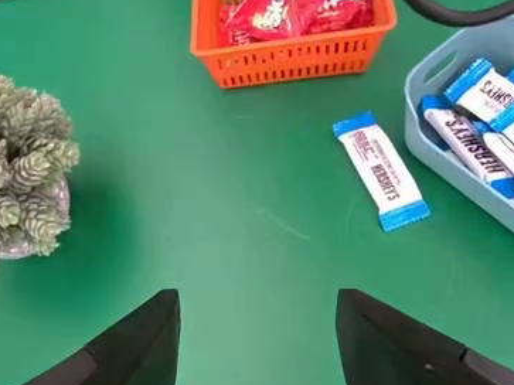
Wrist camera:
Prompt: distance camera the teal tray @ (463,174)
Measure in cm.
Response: 29.9 cm

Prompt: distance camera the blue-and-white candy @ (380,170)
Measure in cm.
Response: 33.4 cm

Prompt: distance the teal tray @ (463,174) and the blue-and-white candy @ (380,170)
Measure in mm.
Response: 55 mm

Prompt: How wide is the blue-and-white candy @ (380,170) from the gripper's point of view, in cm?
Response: 3.3 cm

